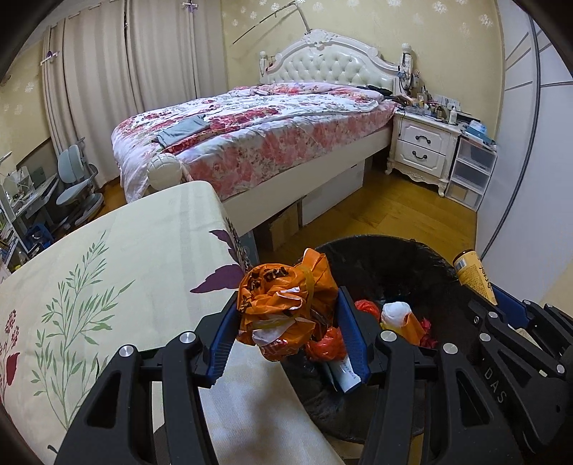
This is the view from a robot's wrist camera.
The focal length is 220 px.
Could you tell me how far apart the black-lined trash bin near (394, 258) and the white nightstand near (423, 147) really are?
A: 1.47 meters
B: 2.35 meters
A
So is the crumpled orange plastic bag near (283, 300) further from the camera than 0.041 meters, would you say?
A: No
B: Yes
B
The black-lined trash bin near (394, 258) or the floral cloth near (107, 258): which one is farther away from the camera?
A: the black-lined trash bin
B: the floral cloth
A
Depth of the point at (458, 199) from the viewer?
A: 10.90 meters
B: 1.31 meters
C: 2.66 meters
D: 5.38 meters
B
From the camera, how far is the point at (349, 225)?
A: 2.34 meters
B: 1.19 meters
B
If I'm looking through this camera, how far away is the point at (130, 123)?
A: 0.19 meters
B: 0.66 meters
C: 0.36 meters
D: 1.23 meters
D
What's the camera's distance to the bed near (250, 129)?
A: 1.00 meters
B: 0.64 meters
B
